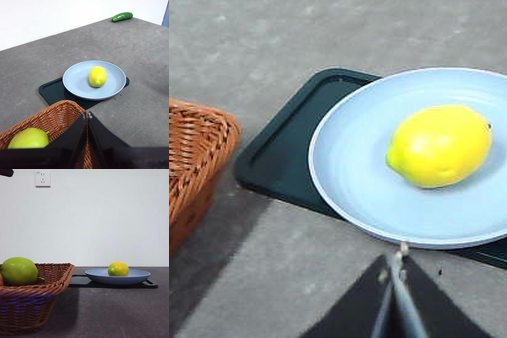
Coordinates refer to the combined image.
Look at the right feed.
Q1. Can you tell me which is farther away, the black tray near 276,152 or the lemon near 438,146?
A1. The black tray, I'd say.

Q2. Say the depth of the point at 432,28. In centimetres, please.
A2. Around 57.9 cm.

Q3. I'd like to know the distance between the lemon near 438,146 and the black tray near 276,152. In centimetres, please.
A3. My estimate is 15.5 cm.

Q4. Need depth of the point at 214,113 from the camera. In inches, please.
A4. Looks like 16.6 in.

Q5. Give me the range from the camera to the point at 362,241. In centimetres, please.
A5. That's 39.2 cm.

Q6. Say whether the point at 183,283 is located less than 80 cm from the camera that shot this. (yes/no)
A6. Yes.

